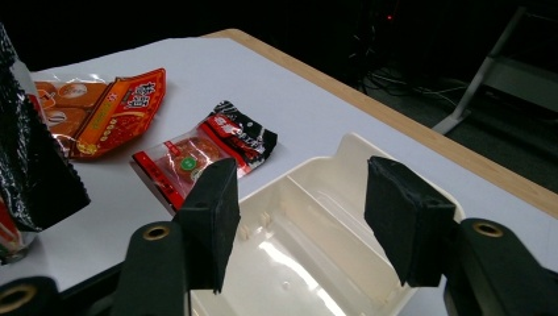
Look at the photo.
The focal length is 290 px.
[INFO] true distance point (481, 102) to point (219, 224): 218 centimetres.
[INFO] depth reading for point (245, 174): 34 centimetres.
[INFO] depth of point (481, 102): 179 centimetres.
[INFO] d(point (245, 174), point (508, 192)): 33 centimetres.
[INFO] camera-to-point (219, 224) distance: 7 centimetres.
[INFO] camera range to point (405, 179): 8 centimetres.
